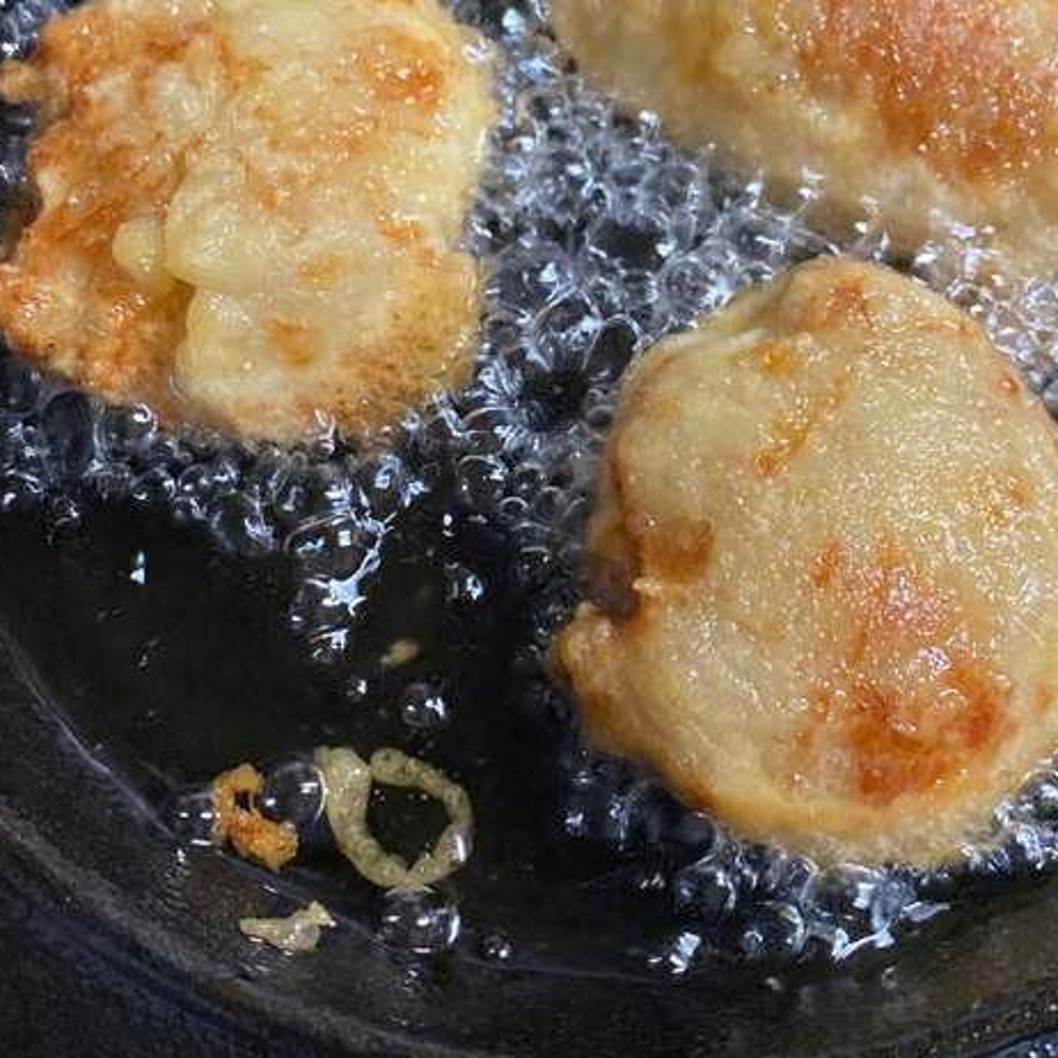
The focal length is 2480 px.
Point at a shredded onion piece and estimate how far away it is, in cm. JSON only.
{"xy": [356, 814], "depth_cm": 30.0}
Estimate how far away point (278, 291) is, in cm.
31.5
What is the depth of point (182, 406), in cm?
31.9
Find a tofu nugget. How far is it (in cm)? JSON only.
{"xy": [841, 573], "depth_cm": 28.9}
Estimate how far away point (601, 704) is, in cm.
29.6
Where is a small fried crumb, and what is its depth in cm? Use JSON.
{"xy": [250, 820], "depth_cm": 29.7}
